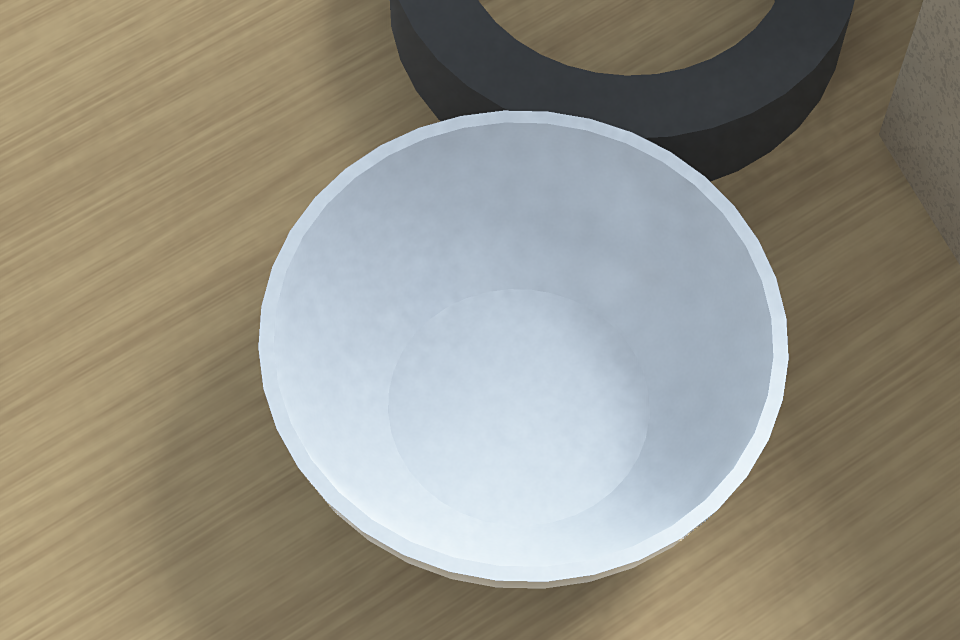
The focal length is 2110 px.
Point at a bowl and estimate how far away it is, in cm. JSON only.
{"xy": [523, 348], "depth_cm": 45.7}
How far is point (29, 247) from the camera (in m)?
0.472
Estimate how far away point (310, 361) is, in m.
0.438
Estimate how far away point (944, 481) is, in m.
0.448
